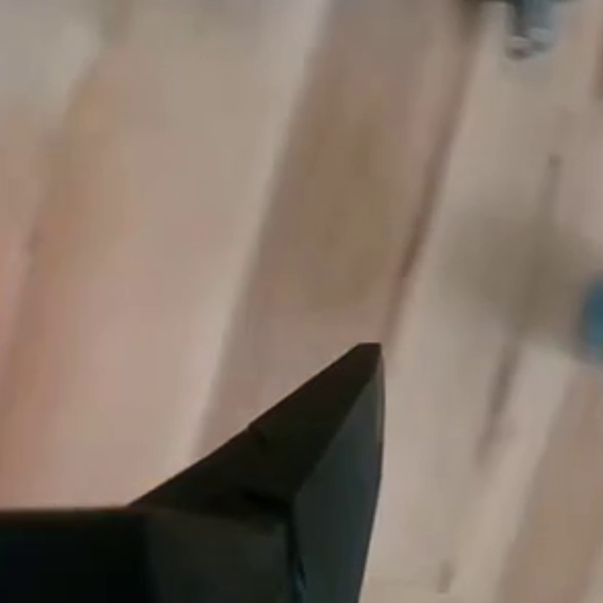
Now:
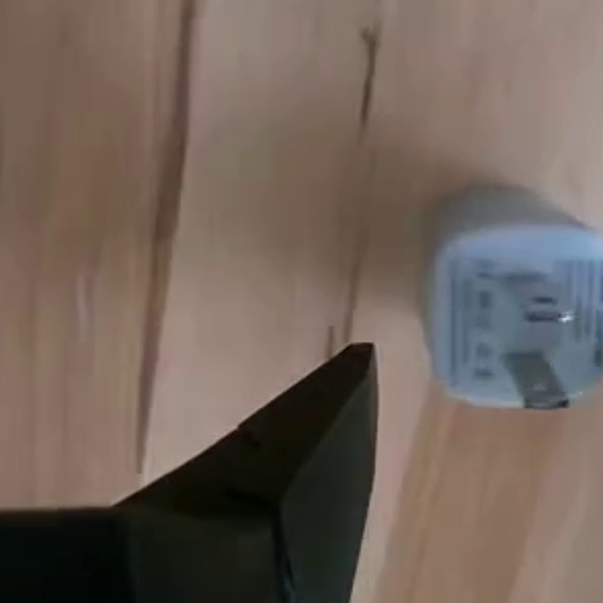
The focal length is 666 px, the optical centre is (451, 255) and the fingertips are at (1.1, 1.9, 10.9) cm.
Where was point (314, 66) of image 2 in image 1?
[518, 178]
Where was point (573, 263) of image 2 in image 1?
out of view
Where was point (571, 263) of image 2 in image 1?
out of view
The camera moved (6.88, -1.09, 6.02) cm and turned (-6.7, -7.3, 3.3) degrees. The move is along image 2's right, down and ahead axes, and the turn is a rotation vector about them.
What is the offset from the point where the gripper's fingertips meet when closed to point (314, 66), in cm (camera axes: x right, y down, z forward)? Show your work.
Match in image 1: (518, 178)
Lens distortion: small
With the camera's turn undone = (518, 178) rotated by (6.7, 7.3, -3.3) degrees = (601, 89)
Shift in x = 601 - 314 = 287 px
Pixels from centre = 601 - 451 = 150 px
Depth = (focal length · move right - pixels from centre · move ahead) / shift = (666 · 6.88 - 150 · 6.02) / 287 = (4582.08 - 903) / 287 = 3679.08 / 287 = 12.8 cm
Right of the camera = (x - centre x) · depth / focal length = (314 - 451) · 12.8 / 666 = -2.6 cm
Down from the camera = (y - centre y) · depth / focal length = (66 - 255) · 12.8 / 666 = -3.6 cm
Offset = (right, down, depth) - fingertips = (-2.6, -3.6, 12.8) - (1.1, 1.9, 10.9) = (-3.7, -5.5, 1.9) cm
Between the fingers? no
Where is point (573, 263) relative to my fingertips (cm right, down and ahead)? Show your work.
Match in image 1: out of view, so can't triangulate
Depth ≈ 10.6 cm
Right of the camera = (x - centre x) · depth / focal length = (573 - 451) · 10.6 / 666 = 1.9 cm
Down from the camera = (y - centre y) · depth / focal length = (263 - 255) · 10.6 / 666 = 0.1 cm
Offset = (right, down, depth) - fingertips = (1.9, 0.1, 10.6) - (1.1, 1.9, 10.9) = (0.8, -1.8, -0.3) cm
Between the fingers? maybe
